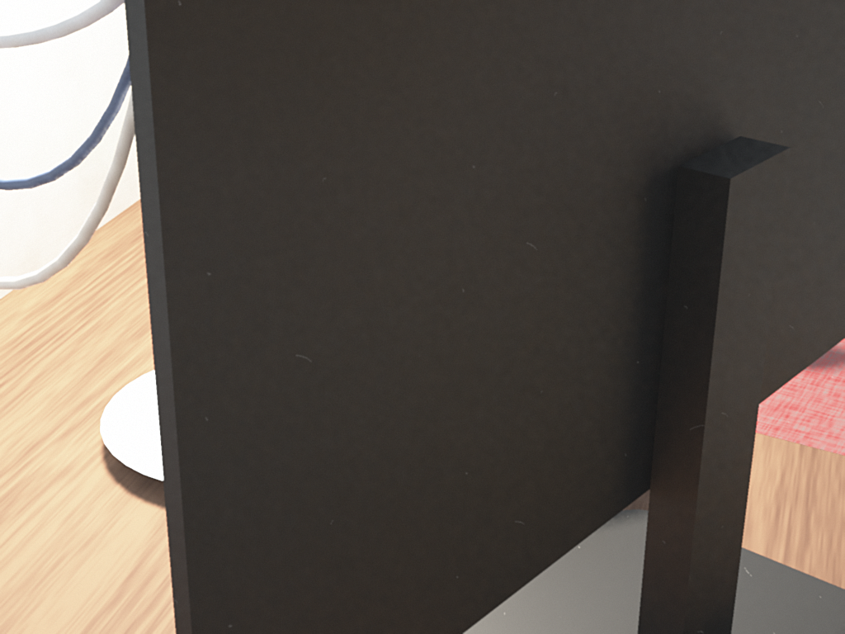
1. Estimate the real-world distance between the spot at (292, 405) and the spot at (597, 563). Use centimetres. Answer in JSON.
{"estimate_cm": 39.8}
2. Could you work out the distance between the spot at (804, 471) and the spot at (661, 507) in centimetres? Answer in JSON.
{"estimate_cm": 27.8}
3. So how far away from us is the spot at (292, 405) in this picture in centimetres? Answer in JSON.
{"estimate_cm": 45.3}
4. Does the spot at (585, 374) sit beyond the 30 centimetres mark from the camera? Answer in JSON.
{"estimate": true}
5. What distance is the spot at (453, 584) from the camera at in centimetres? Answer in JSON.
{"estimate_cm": 56.2}
